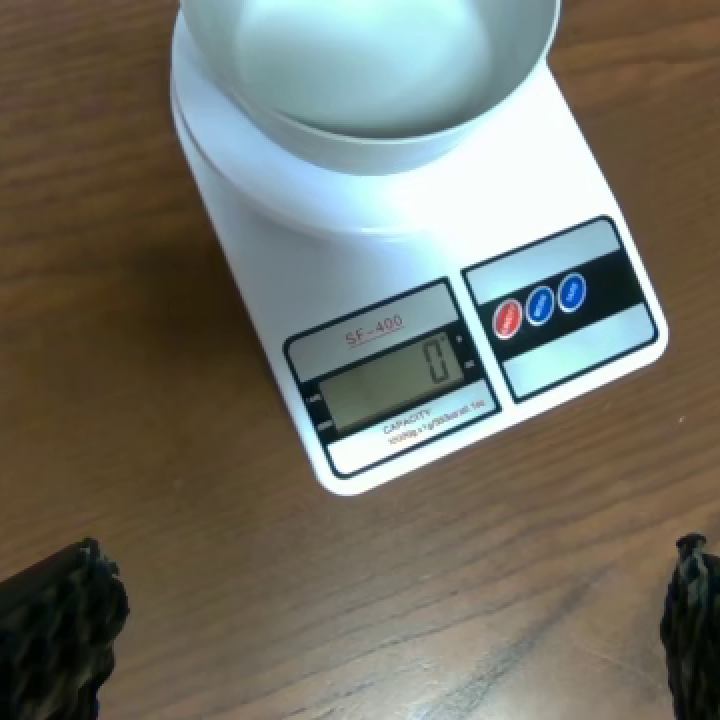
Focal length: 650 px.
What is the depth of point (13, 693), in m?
0.073
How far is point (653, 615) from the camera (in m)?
0.252
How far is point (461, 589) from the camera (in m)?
0.246
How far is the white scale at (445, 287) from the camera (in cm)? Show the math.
Real size ≈ 15.1 cm
Edge pixels: (232, 272), (577, 127)
Size in pixels = √((577 - 232)² + (272 - 127)²) = 374 px
Depth = focal length · real size / size in pixels = 650 · 15.1 / 374 = 26.2 cm
